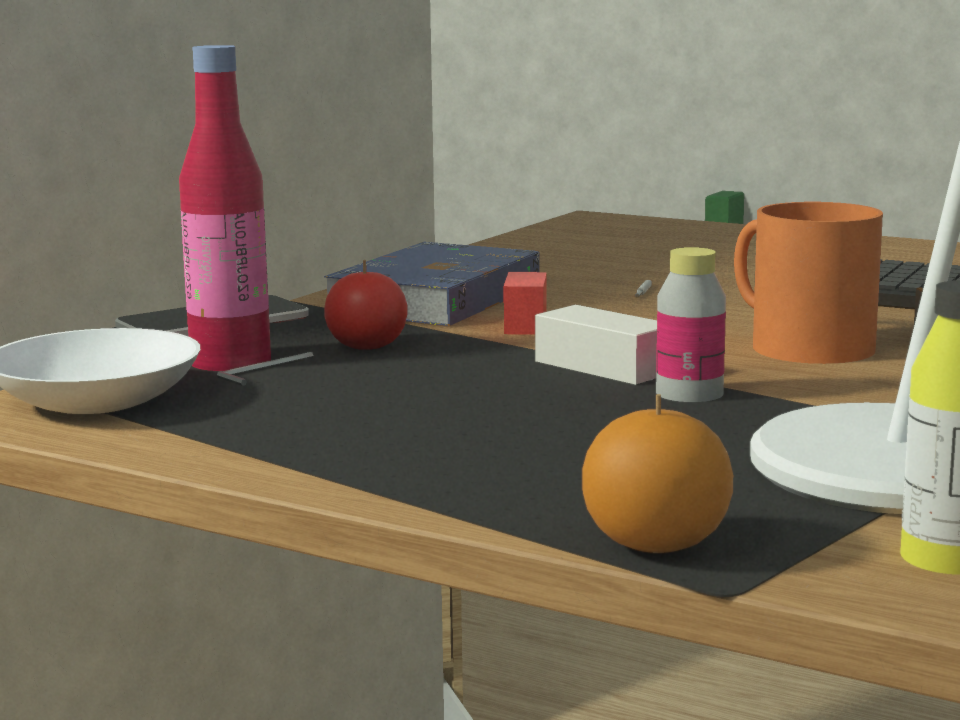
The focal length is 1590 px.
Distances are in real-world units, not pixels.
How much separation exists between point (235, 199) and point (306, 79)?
607 millimetres

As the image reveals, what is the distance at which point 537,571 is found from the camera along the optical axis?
2.657ft

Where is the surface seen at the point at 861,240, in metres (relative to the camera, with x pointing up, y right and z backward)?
(0.086, 0.275, -1.149)

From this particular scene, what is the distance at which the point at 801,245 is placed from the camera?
1.15 metres

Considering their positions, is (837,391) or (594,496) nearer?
(594,496)

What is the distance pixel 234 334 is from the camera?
3.791 ft

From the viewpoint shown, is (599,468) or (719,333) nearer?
(599,468)

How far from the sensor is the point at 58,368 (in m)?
1.12

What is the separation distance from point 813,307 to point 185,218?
0.46 meters

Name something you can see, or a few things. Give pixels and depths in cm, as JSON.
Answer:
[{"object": "block", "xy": [524, 301], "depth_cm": 125.7}, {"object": "bowl", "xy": [95, 363], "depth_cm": 113.7}]

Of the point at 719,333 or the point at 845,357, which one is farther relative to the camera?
the point at 845,357

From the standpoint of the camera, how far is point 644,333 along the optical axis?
1.11 meters

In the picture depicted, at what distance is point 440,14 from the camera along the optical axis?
11.858 feet

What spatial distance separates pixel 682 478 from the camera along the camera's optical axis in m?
0.77

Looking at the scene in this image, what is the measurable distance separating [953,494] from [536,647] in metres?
2.11

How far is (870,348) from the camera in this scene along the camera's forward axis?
3.876ft

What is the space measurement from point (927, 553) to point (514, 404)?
35.4 centimetres

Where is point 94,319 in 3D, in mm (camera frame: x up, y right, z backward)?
(38, -359, -1481)
